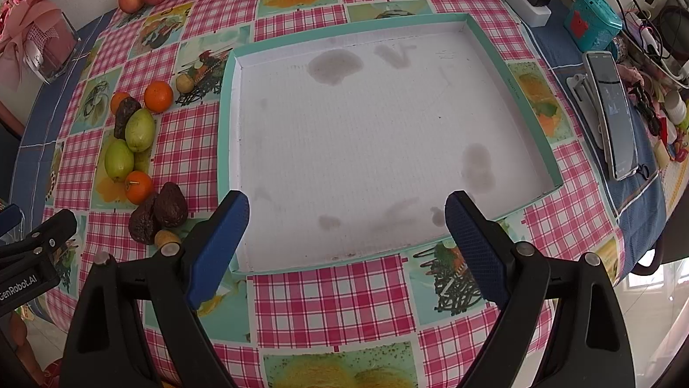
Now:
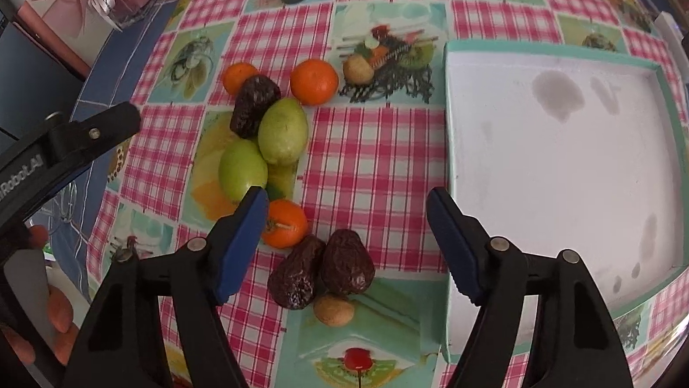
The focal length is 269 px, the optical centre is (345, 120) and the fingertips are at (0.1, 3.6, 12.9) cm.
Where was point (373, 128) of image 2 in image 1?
[192, 119]
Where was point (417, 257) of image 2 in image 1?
[215, 198]
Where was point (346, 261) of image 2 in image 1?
[164, 199]
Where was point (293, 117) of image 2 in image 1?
[142, 117]
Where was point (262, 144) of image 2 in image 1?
[127, 138]
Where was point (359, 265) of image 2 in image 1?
[171, 200]
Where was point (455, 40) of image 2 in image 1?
[236, 48]
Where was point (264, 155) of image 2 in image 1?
[128, 145]
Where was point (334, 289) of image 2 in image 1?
[163, 223]
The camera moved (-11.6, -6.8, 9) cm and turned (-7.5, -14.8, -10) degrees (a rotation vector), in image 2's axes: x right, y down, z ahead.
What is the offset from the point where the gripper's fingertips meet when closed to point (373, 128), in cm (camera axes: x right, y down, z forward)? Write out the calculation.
Match in image 1: (192, 119)
Lens distortion: too large to triangulate
Depth by eye ≈ 21.0 cm
Right of the camera = (x - centre x) × depth / focal length = (373 - 345) × 21.0 / 269 = 2.2 cm
Down from the camera = (y - centre y) × depth / focal length = (128 - 120) × 21.0 / 269 = 0.6 cm
Offset = (right, down, depth) - fingertips = (2.2, 0.6, 21.0) - (0.1, 3.6, 12.9) = (2.1, -3.0, 8.1) cm
Would the fingertips close on that exact spot? no
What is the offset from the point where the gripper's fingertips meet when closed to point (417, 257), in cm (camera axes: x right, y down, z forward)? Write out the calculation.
Match in image 1: (215, 198)
Lens distortion: too large to triangulate
Depth by eye ≈ 16.4 cm
Right of the camera ≈ 5.0 cm
Down from the camera ≈ 9.4 cm
Offset = (right, down, depth) - fingertips = (5.0, 9.4, 16.4) - (0.1, 3.6, 12.9) = (4.9, 5.8, 3.5) cm
Would the fingertips close on that exact spot? no
